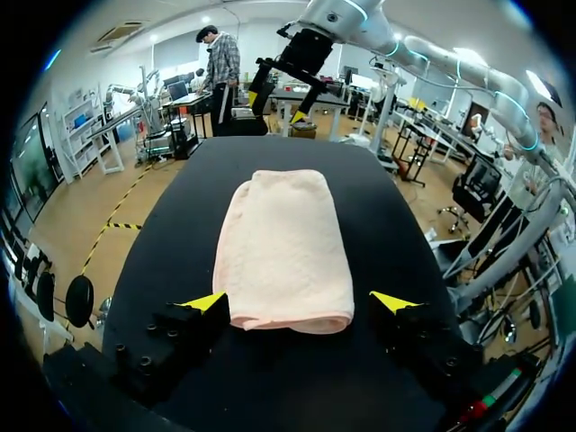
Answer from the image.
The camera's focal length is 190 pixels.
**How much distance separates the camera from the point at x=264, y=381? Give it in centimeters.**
About 18.4 centimeters from the camera.

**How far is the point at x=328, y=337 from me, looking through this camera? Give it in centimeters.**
The point at x=328, y=337 sits about 23.6 centimeters away.

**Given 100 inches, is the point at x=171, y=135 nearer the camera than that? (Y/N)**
Y

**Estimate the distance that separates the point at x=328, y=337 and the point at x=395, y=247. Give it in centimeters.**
That's roughly 23.8 centimeters.

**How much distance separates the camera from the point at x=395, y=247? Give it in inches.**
Somewhere near 14.3 inches.

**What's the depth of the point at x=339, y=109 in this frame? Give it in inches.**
59.4 inches.

